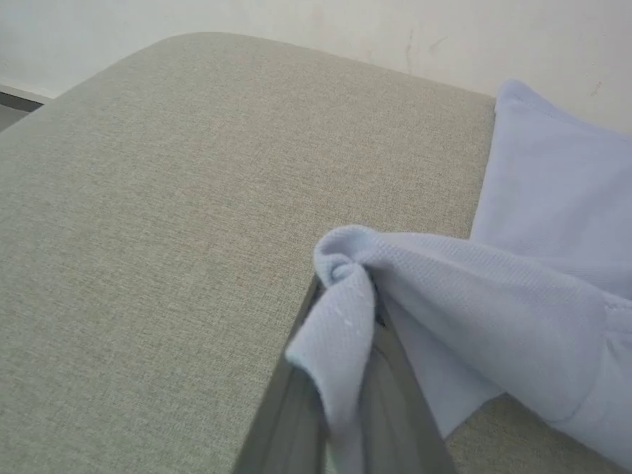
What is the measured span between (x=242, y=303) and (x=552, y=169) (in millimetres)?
247

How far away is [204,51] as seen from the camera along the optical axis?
38.7 centimetres

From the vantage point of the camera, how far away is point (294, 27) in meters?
0.559

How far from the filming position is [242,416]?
153mm

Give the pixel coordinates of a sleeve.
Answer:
[342,282]

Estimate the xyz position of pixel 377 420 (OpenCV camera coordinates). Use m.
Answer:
(0.011, 0.031, 0.060)

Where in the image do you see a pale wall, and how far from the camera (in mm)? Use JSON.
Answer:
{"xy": [400, 18], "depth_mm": 482}

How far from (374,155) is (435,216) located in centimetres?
7.0

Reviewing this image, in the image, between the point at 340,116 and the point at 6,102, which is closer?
the point at 340,116

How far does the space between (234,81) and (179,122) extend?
8.2 cm

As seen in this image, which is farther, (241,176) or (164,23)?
(164,23)

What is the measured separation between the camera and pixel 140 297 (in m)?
0.187

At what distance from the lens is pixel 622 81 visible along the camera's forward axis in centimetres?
41.4

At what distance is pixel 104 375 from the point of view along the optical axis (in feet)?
0.545

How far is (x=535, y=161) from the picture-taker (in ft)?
0.851

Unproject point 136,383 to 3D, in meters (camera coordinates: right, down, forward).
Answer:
(-0.077, 0.064, 0.163)

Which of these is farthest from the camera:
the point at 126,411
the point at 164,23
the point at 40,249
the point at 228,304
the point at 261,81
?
the point at 164,23

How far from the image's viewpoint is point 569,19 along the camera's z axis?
39.3 cm

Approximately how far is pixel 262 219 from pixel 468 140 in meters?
0.185
